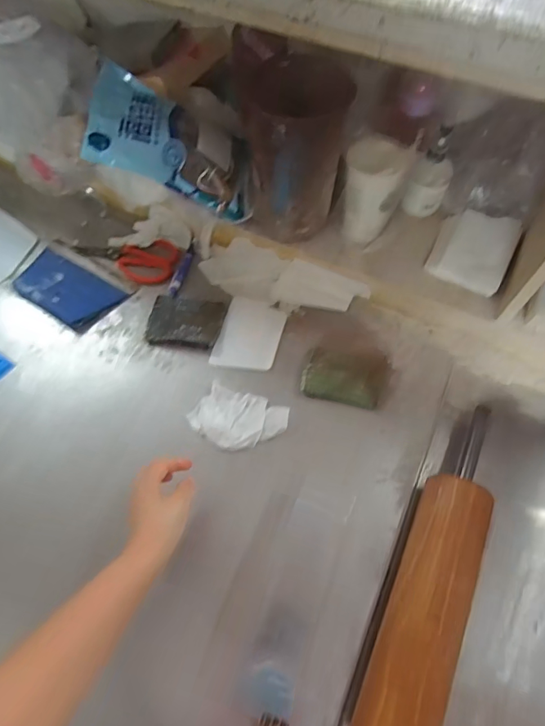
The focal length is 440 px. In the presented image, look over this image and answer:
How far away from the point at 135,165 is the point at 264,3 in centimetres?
28.5

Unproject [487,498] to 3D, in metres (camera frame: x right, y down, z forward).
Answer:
(0.252, 0.159, 0.511)

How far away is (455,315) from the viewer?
673 mm

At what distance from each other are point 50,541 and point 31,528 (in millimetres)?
31

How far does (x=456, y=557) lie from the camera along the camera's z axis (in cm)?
47.5

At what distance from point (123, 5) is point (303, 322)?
0.919 metres

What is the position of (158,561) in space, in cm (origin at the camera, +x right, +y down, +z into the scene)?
(-11.0, 19.2, 42.1)

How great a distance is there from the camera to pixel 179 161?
0.663 m

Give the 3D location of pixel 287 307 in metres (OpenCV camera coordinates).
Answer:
(0.025, -0.091, 0.719)

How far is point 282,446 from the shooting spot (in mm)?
598

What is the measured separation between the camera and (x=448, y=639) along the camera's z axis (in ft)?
1.466

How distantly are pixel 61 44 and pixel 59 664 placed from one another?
2.885 ft

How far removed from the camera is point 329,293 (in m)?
0.714

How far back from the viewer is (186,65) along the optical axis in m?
0.812

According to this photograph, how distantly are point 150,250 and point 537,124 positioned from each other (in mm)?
615

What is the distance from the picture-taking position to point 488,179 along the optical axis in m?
0.686

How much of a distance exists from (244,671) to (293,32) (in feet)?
2.222

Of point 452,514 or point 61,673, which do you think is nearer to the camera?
point 61,673

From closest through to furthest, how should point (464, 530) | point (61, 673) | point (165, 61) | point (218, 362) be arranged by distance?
1. point (61, 673)
2. point (464, 530)
3. point (218, 362)
4. point (165, 61)

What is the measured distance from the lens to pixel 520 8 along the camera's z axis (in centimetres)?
37.6

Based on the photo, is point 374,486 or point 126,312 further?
point 126,312

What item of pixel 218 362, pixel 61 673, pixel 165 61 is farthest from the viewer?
pixel 165 61

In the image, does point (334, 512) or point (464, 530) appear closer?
point (464, 530)
